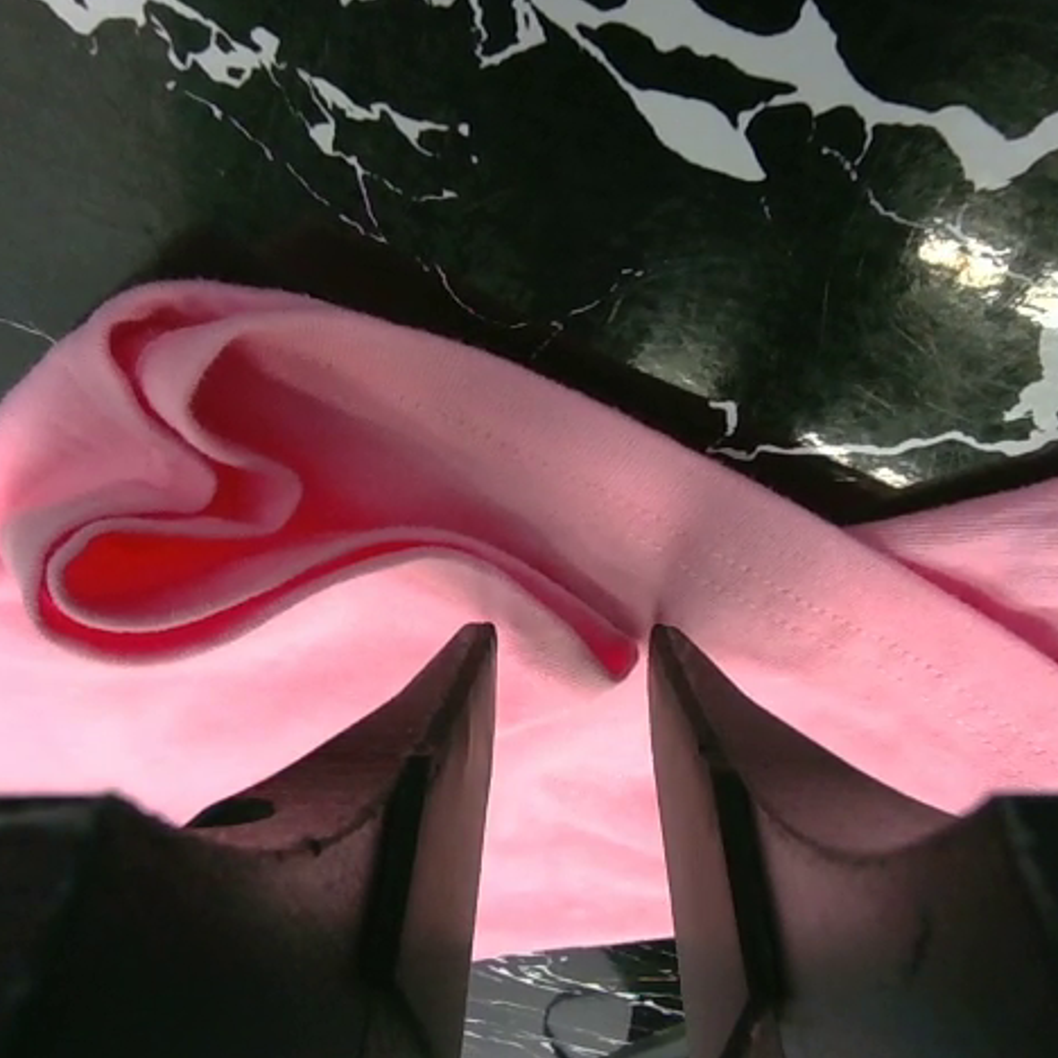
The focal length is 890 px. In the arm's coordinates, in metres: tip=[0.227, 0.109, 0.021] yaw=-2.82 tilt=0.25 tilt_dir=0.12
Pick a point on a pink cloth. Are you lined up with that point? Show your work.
Pink cloth: pixel (243, 500)
Where the gripper would land: (571, 646)
Error right in the picture ≈ -0.052 m
Error up in the picture ≈ 0.026 m
Picture right, in the arm's axes = (cos(yaw), sin(yaw)) = (cos(-2.82), sin(-2.82)) = (-0.949, -0.316)
Picture up, in the arm's axes = (-sin(yaw), cos(yaw)) = (0.316, -0.949)
Move = error right × picture right + error up × picture up = -0.052 × (-0.949, -0.316) + 0.026 × (0.316, -0.949) = (0.058, -0.008) m
New position = tip + move = (0.227, 0.109) + (0.058, -0.008) = (0.285, 0.101) m
Length of the move = √(0.058² + (-0.008)²) = 0.059 m
Lined up (within 0.02 m)? 0.059 ≥ 0.02, so no
